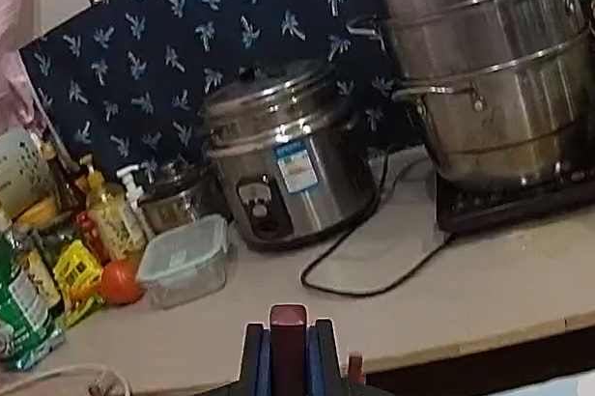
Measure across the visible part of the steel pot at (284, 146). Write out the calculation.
Physical size: about 22.6 cm
Edges: (219, 180), (355, 131)
Apparent size = sqrt((355 - 219)^2 + (180 - 131)^2) = 145 px
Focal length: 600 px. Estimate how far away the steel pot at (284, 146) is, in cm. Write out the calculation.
Depth = focal length * physical size / apparent size = 600 * 22.6 / 145 = 93.5 cm
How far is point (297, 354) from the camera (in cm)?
11.1
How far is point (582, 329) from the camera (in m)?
0.64
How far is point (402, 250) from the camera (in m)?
0.82
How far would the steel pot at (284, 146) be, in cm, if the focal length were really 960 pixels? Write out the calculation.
Depth = focal length * physical size / apparent size = 960 * 22.6 / 145 = 149.6 cm
